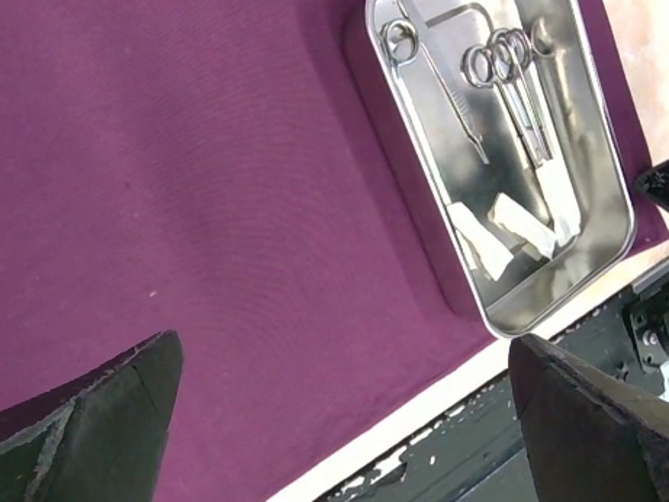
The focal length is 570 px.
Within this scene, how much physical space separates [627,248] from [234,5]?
321mm

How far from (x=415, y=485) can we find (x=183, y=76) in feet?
1.012

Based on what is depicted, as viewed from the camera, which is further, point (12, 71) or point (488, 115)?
point (488, 115)

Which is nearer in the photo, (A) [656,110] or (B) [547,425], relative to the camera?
(B) [547,425]

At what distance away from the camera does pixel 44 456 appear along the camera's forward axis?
0.272 ft

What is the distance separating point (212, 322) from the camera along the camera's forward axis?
324 mm

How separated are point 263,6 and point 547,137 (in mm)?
231

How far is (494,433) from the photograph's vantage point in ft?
1.400

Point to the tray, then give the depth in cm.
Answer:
[597, 216], 44.1 cm

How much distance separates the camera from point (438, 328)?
395mm

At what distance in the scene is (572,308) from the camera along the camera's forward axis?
46.0cm

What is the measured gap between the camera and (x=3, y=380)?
0.914 ft

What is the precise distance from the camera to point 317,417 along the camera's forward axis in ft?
1.168

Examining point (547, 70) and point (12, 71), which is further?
point (547, 70)

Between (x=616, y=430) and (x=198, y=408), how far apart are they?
0.891 feet

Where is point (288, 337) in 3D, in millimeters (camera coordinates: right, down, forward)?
(-28, 53, 345)

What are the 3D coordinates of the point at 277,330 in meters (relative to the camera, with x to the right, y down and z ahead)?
(-0.034, 0.048, 0.343)

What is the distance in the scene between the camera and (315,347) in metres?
0.354
